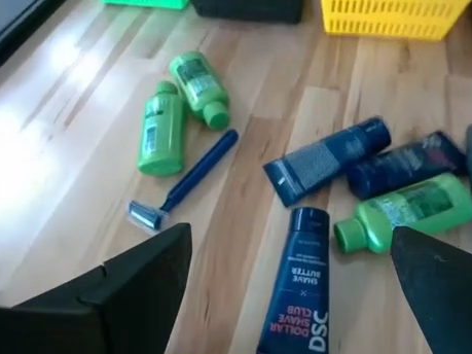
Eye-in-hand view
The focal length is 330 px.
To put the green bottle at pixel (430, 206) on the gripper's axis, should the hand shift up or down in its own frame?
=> Down.
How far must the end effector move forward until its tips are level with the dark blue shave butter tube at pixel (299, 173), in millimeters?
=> 168mm.
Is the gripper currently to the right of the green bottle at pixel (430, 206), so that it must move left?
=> No.
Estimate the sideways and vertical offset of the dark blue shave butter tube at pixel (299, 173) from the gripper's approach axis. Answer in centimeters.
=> Right by 2.0cm, down by 2.8cm.
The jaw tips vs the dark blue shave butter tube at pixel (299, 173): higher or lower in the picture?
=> Lower.
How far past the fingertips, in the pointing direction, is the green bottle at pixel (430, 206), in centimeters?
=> 12.2cm.
